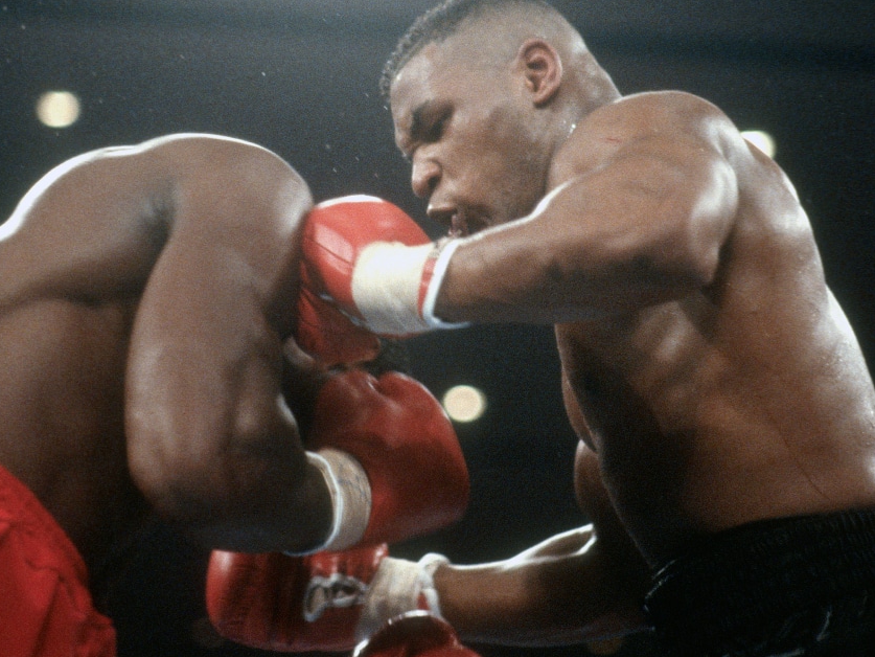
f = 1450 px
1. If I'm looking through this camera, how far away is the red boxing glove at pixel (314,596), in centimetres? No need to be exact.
Depth: 169 centimetres.
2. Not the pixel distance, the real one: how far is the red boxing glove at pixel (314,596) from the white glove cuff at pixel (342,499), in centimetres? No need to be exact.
Somewhere around 26 centimetres.
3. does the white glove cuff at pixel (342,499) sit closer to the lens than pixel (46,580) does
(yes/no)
No
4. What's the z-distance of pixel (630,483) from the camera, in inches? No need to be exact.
60 inches or so.
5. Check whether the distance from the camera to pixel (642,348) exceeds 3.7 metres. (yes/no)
No
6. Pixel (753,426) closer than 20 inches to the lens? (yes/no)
No
